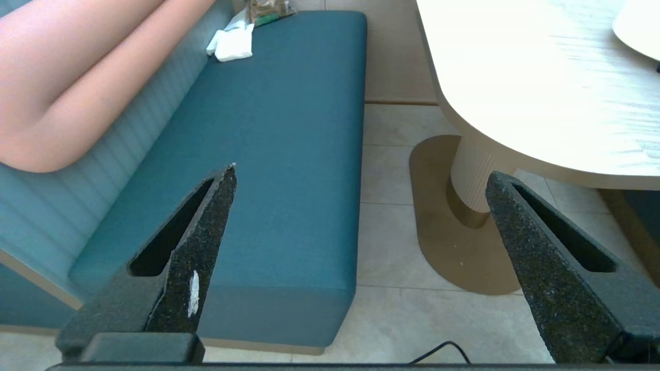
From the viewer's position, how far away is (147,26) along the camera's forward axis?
0.693 m

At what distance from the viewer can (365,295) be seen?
995mm

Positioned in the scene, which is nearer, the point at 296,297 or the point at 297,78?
the point at 296,297

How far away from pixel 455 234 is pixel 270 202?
71.6 cm

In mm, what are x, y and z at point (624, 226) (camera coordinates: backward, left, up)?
(-1120, -988, -127)

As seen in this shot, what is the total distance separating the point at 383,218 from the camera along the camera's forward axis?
1.173 metres

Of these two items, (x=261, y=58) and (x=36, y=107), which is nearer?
(x=36, y=107)

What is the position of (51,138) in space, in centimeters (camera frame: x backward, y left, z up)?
(-49.7, 41.5, 7.5)

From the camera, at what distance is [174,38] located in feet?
2.488

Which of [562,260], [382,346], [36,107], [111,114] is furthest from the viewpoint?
[382,346]

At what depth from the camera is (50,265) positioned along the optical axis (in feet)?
1.746

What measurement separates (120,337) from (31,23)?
63.3 centimetres

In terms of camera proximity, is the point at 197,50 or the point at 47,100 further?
the point at 197,50

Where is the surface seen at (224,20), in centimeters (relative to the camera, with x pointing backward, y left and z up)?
(-118.5, 37.6, 59.8)

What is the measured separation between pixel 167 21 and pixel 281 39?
436 millimetres

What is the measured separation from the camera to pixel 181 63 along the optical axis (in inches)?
36.06

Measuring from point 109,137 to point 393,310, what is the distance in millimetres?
825

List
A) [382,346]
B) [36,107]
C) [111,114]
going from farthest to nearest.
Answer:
1. [382,346]
2. [111,114]
3. [36,107]

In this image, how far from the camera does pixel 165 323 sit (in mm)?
81

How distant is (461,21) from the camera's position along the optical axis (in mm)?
551

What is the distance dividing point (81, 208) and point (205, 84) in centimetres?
49.1

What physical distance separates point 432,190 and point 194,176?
85.7 cm

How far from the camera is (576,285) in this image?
8.3 centimetres
